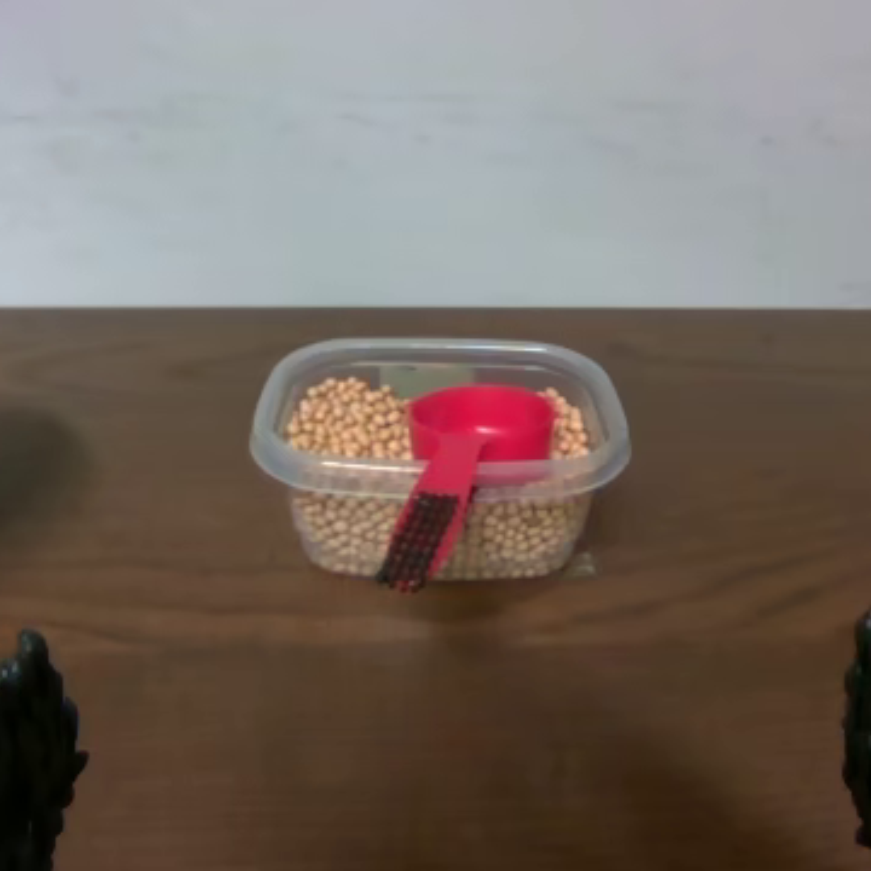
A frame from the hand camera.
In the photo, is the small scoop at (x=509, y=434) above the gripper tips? yes
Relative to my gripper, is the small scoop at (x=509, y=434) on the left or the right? right
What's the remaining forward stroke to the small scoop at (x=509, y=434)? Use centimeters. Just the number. 25.4
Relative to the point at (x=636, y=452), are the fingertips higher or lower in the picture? lower
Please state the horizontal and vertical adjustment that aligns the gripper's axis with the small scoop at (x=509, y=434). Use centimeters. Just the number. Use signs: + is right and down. (3.0, 7.9)
